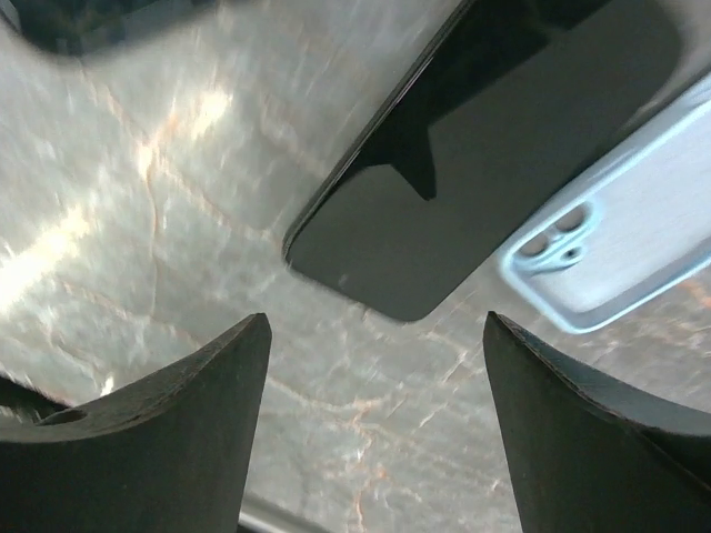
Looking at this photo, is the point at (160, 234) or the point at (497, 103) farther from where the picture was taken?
the point at (160, 234)

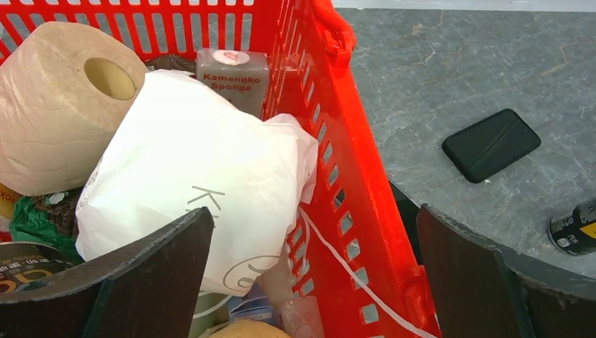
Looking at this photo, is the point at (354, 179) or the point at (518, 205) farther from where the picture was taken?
the point at (518, 205)

